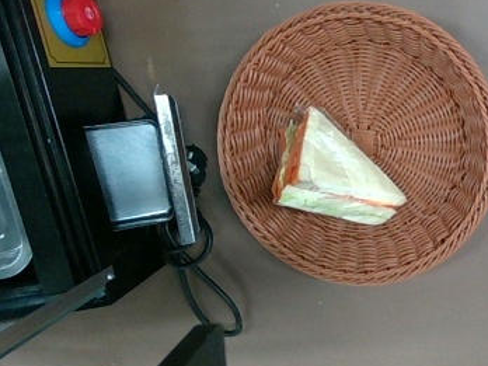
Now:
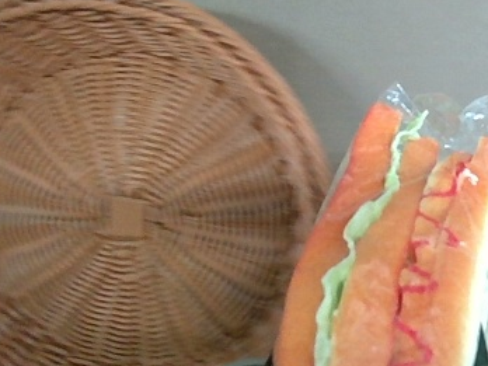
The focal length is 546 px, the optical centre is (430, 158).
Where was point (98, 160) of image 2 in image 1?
[344, 108]
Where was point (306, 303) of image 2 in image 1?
moved
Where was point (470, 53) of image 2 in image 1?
out of view
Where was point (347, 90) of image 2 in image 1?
out of view
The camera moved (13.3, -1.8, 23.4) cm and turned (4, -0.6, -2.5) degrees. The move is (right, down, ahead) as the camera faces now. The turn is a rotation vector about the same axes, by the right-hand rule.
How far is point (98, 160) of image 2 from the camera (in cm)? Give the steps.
In image 1: (344, 108)
Lens distortion: small
With the camera's turn undone = (344, 108) rotated by (-4, 0.6, 2.5) degrees = (352, 143)
Disparity in x = 352 − 98 = 254 px
Pixels from centre = 352 − 430 = -78 px
Depth = (focal length × move right − pixels from centre × move ahead) ÷ disparity = (546 × 13.3 − (-78) × 23.4) ÷ 254 = (7261.8 − (-1825.2)) ÷ 254 = 9087 ÷ 254 = 35.8 cm
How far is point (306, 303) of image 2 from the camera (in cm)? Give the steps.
In image 1: it moved, so can't triangulate
Estimated depth ≈ 12.1 cm
